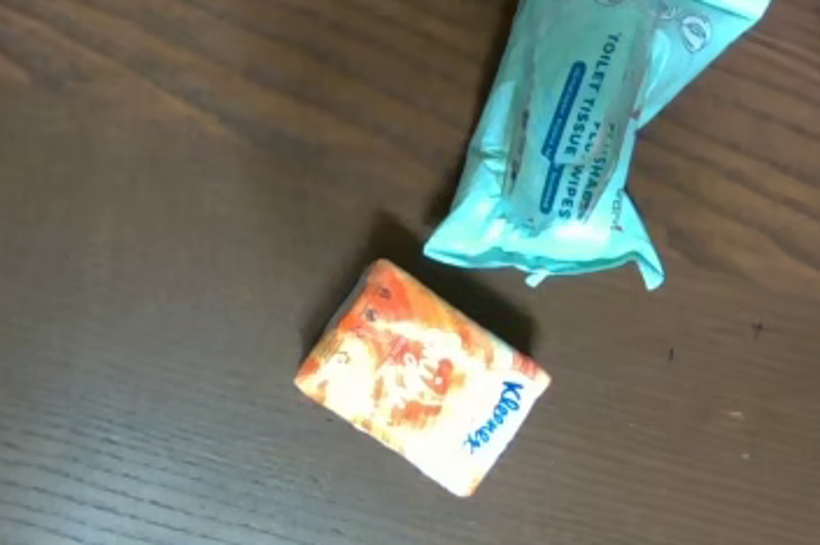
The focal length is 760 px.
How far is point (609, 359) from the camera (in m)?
0.30
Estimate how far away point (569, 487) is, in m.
0.30
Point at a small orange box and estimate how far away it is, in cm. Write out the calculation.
Position in the image: (411, 371)
Endpoints: (333, 318), (510, 439)
Size in pixels = sqrt((510 - 333)^2 + (439 - 318)^2) = 214 px
Actual size: about 7.3 cm
Distance from the camera = focal length * actual size / size in pixels = 760 * 7.3 / 214 = 25.9 cm
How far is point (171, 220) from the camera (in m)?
0.27
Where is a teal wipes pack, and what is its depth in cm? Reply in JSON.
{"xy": [630, 19], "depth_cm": 24.2}
